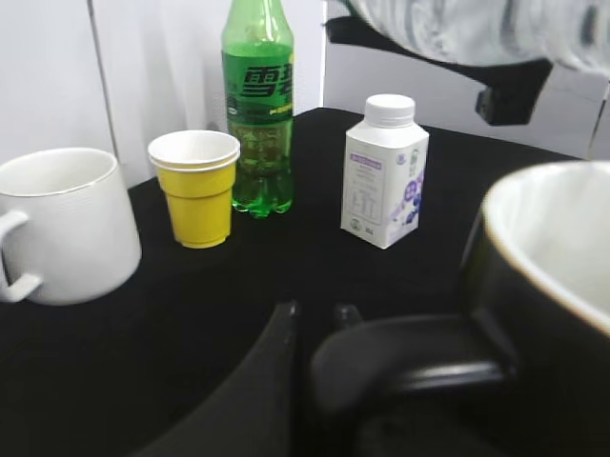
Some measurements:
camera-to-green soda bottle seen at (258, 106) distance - 400 mm.
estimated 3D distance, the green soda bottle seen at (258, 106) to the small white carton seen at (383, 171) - 120 mm.
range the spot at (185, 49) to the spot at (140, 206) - 185 mm.
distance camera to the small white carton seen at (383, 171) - 380 mm.
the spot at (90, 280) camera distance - 331 mm.
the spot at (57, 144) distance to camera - 420 mm.
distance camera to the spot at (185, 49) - 520 mm.
